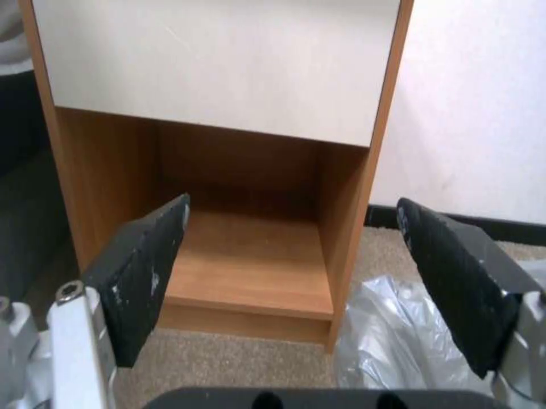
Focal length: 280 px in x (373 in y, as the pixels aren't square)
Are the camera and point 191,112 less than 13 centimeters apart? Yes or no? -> No
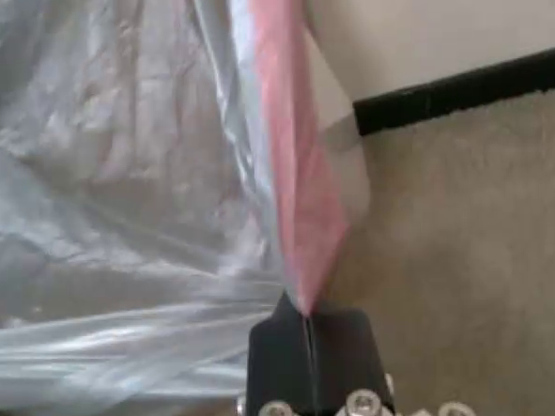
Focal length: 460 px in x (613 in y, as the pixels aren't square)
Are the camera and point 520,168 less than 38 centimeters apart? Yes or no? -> No
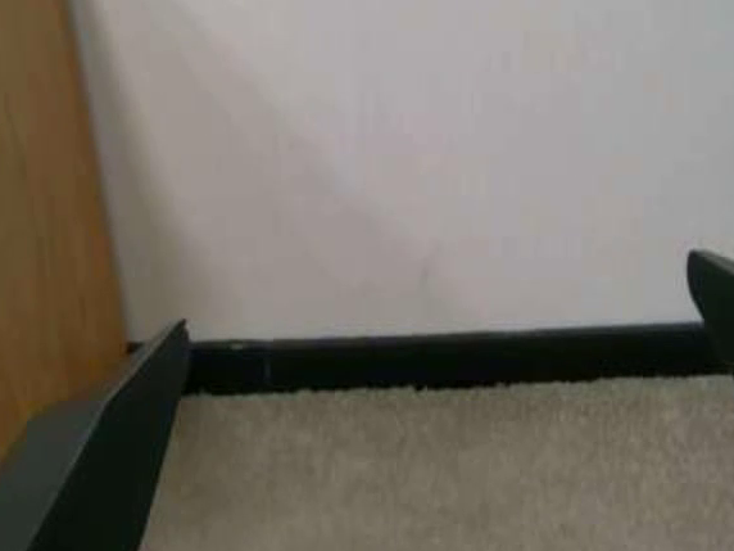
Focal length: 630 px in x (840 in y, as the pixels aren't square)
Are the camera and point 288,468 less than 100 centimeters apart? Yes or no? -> Yes
